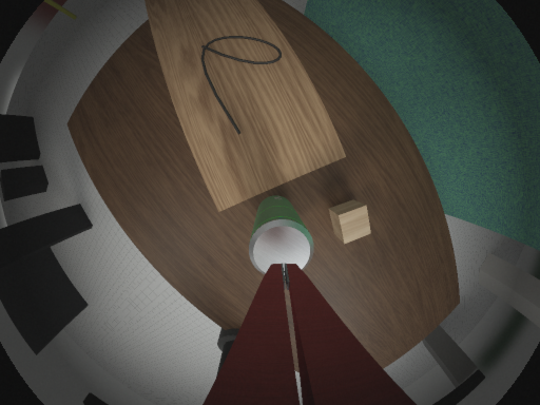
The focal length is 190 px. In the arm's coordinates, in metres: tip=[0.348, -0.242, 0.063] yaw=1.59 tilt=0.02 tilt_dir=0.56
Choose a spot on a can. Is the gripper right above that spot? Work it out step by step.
Can: pixel (280, 236)
Where the gripper would land: (282, 257)
Offset right in the picture ≈ -0.003 m
Offset up in the picture ≈ 0.018 m
Picture right, in the arm's axes = (cos(yaw), sin(yaw)) = (cos(1.59), sin(1.59)) = (-0.019, 1.000)
Picture up, in the arm's axes = (-sin(yaw), cos(yaw)) = (-1.000, -0.019)
Move = offset right · picture right + offset up · picture up = -0.003 · (-0.019, 1.000) + 0.018 · (-1.000, -0.019) = (-0.018, -0.003) m
Target = tip + move = (0.348, -0.242) + (-0.018, -0.003) = (0.330, -0.245) m
Distance to move = √((-0.018)² + (-0.003)²) = 0.018 m
Lined up (within 0.02 m)? 0.018 < 0.02, so yes
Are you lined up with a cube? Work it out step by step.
Cube: pixel (350, 220)
Where the gripper would land: (282, 257)
Offset right in the picture ≈ 0.098 m
Offset up in the picture ≈ 0.003 m
Picture right, in the arm's axes = (cos(yaw), sin(yaw)) = (cos(1.59), sin(1.59)) = (-0.019, 1.000)
Picture up, in the arm's axes = (-sin(yaw), cos(yaw)) = (-1.000, -0.019)
Move = offset right · picture right + offset up · picture up = 0.098 · (-0.019, 1.000) + 0.003 · (-1.000, -0.019) = (-0.005, 0.098) m
Target = tip + move = (0.348, -0.242) + (-0.005, 0.098) = (0.343, -0.144) m
Distance to move = √((-0.005)² + 0.098²) = 0.098 m
Lined up (within 0.02 m)? 0.098 ≥ 0.02, so no
